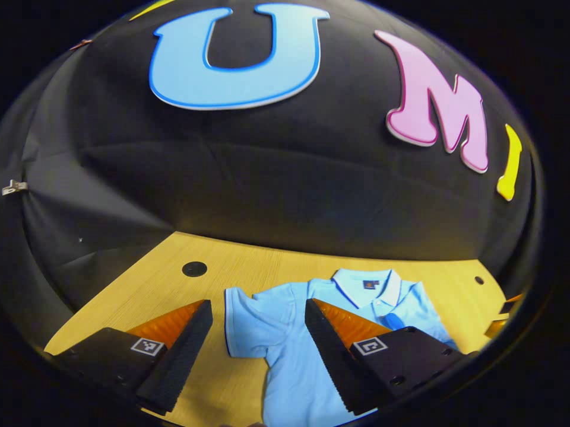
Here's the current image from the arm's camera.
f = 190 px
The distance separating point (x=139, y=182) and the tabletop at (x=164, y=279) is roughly 9.5 inches.
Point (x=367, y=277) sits 14.8 inches from the camera.
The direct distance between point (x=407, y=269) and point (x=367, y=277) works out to 5.3 inches.
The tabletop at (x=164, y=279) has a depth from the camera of 11.2 inches.
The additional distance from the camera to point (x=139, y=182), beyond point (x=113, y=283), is 3.8 inches.
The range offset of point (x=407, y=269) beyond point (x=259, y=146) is 4.7 inches.
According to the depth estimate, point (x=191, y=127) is 10.2 inches from the camera.
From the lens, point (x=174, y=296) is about 10.0 inches away.
